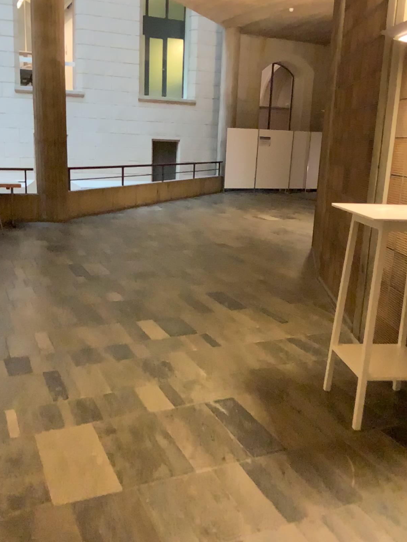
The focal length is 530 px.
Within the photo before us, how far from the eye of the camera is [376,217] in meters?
2.77

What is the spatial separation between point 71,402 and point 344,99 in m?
3.43

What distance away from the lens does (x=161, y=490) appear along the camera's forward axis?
7.71ft

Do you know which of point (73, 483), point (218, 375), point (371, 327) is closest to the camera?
point (73, 483)

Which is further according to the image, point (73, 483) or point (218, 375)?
point (218, 375)

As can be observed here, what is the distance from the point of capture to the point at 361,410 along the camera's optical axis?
2916 mm

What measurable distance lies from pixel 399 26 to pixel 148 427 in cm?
301

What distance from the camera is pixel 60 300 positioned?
16.2 ft

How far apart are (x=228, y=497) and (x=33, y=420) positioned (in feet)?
3.82

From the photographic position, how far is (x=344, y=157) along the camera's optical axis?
473 centimetres

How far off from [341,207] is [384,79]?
1504 millimetres

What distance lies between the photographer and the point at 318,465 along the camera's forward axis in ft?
8.45

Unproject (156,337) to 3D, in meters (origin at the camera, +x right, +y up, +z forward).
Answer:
(-0.37, -0.52, 4.17)

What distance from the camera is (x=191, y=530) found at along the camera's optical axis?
2.12 metres

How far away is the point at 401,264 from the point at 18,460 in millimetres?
2584

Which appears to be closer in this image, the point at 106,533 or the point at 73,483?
the point at 106,533

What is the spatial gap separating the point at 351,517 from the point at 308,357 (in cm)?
172

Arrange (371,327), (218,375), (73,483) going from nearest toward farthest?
(73,483) → (371,327) → (218,375)

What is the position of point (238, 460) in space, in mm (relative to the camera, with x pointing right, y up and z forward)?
(172, -921, 2597)

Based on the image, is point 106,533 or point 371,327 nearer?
point 106,533

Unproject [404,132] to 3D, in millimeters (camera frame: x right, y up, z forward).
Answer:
(1342, 928, 3560)

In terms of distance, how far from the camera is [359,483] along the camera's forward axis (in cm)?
246

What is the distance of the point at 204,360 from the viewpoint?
3787 mm
